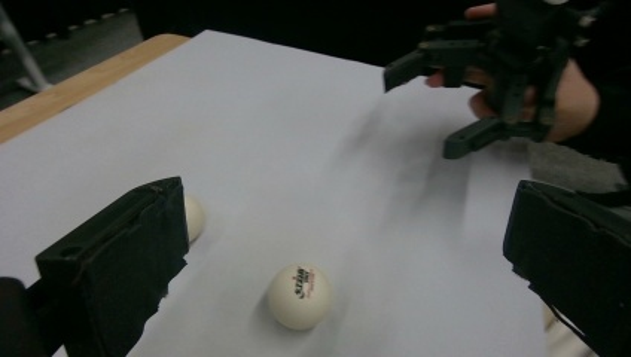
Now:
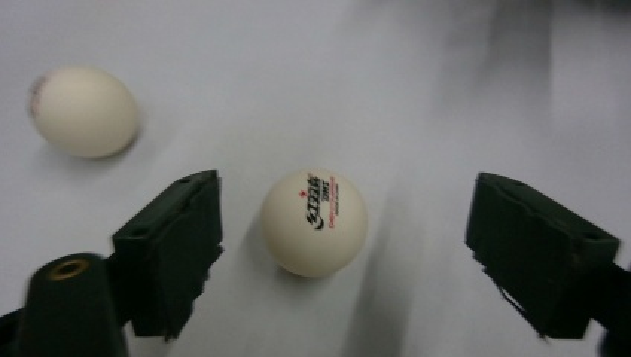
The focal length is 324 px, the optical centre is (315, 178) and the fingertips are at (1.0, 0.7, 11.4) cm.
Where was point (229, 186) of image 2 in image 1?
[250, 271]
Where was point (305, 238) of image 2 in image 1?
[293, 303]
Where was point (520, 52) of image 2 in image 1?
[446, 188]
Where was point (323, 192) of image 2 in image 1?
[305, 277]
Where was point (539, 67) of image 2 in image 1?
[457, 199]
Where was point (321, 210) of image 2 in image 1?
[303, 287]
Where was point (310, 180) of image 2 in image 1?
[298, 270]
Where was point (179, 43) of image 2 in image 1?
[228, 171]
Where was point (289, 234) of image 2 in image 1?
[283, 300]
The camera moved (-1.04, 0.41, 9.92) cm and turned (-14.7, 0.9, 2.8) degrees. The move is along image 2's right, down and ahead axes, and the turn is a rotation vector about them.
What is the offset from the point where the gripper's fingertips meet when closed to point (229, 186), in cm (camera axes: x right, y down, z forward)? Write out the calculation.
In image 1: (250, 271)
Lens distortion: small
With the camera's turn undone = (250, 271) rotated by (14.7, -0.9, -2.8) degrees = (250, 189)
Parallax in x = 250 − 229 = 21 px
Pixels from centre = 250 − 315 = -65 px
Depth = (focal length × move right − pixels from centre × move ahead) / parallax = (324 × (-1.04) − (-65) × 9.92) / 21 = (-336.96 − (-644.8)) / 21 = 307.84 / 21 = 14.7 cm
Right of the camera = (x − centre x) × depth / focal length = (229 − 315) × 14.7 / 324 = -3.9 cm
Down from the camera = (y − centre y) × depth / focal length = (186 − 178) × 14.7 / 324 = 0.4 cm
From the fingertips = (right, down, depth) − fingertips = (-3.9, 0.4, 14.7) − (1.0, 0.7, 11.4) = (-4.9, -0.3, 3.3) cm
Is that point where the fingertips would close? no
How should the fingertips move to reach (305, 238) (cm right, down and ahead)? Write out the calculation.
In image 1: (293, 303)
Lens distortion: small
With the camera's turn undone = (293, 303) rotated by (14.7, -0.9, -2.8) degrees = (293, 215)
Parallax in y = 215 − 238 = -23 px
Pixels from centre = 215 − 178 = 37 px
Depth = (focal length × move down − pixels from centre × move ahead) / parallax = (324 × 0.41 − 37 × 9.92) / (-23) = (132.84 − 367.04) / (-23) = -234.2 / (-23) = 10.2 cm
Right of the camera = (x − centre x) × depth / focal length = (305 − 315) × 10.2 / 324 = -0.3 cm
Down from the camera = (y − centre y) × depth / focal length = (238 − 178) × 10.2 / 324 = 1.9 cm
From the fingertips = (right, down, depth) − fingertips = (-0.3, 1.9, 10.2) − (1.0, 0.7, 11.4) = (-1.3, 1.2, -1.2) cm
Is that point where the fingertips would close? yes
